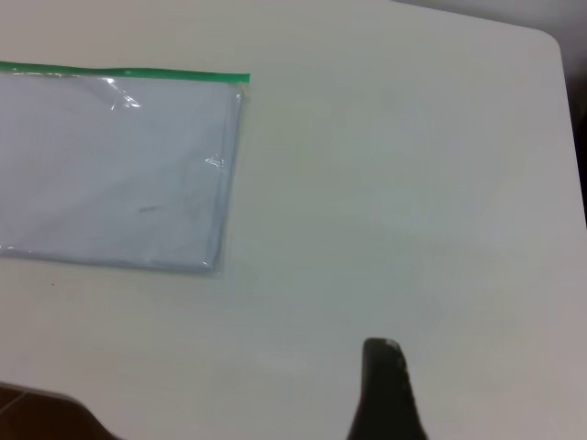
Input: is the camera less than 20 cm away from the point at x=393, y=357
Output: yes
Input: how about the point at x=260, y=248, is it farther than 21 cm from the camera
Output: yes
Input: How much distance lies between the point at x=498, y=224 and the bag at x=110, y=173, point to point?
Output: Approximately 39.0 cm.
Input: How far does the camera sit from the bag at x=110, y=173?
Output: The bag at x=110, y=173 sits about 55.0 cm away.
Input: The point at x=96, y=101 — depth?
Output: Approximately 59.4 cm.
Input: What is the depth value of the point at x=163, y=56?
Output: Somewhere near 64.0 cm.
